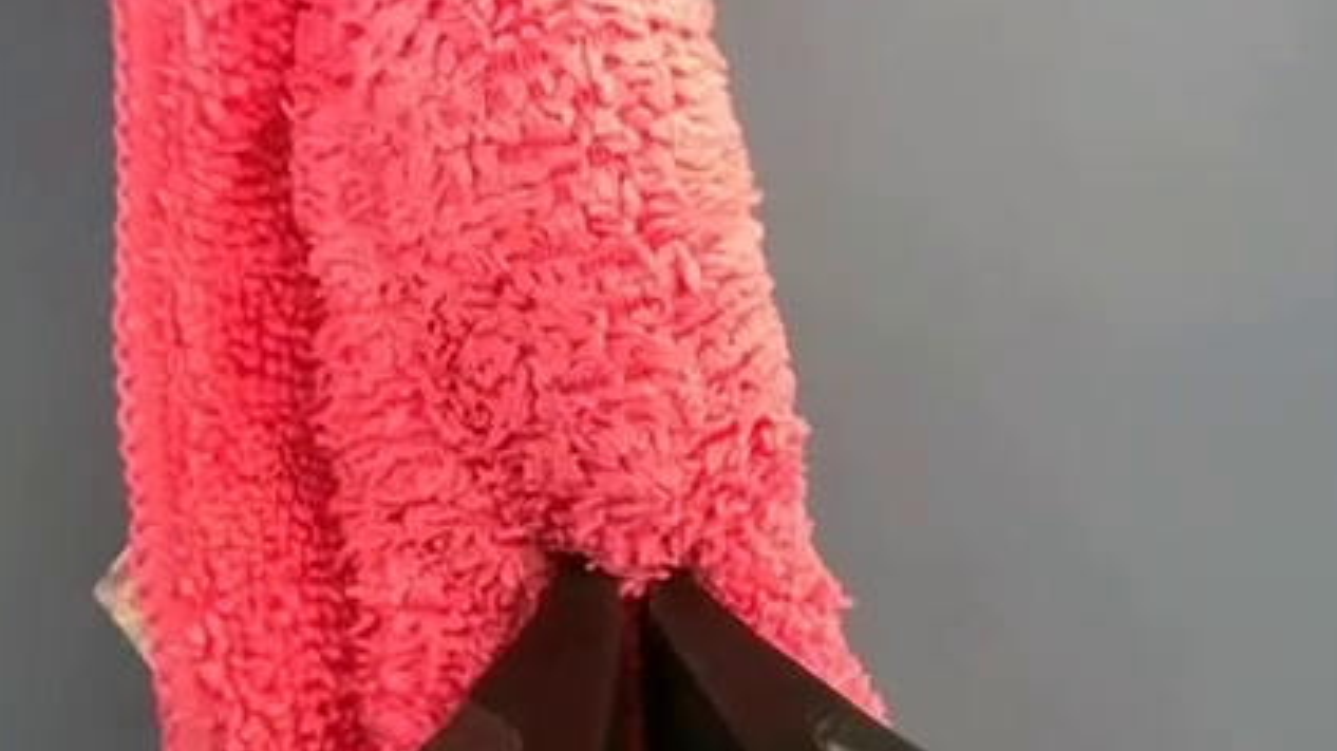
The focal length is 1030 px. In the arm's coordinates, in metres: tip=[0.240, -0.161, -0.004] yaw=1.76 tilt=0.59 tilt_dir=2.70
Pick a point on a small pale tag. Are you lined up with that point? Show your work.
Small pale tag: pixel (118, 603)
Where the gripper would land: (537, 617)
Gap right in the image ≈ -0.052 m
Gap up in the image ≈ 0.002 m
Image right, in the arm's axes = (cos(yaw), sin(yaw)) = (cos(1.76), sin(1.76)) = (-0.188, 0.982)
Image up, in the arm's axes = (-sin(yaw), cos(yaw)) = (-0.982, -0.188)
Move = gap right × image right + gap up × image up = -0.052 × (-0.188, 0.982) + 0.002 × (-0.982, -0.188) = (0.008, -0.051) m
Goal = tip + move = (0.240, -0.161) + (0.008, -0.051) = (0.248, -0.212) m
Distance to move = √(0.008² + (-0.051)²) = 0.052 m
Lined up (within 0.02 m)? 0.052 ≥ 0.02, so no
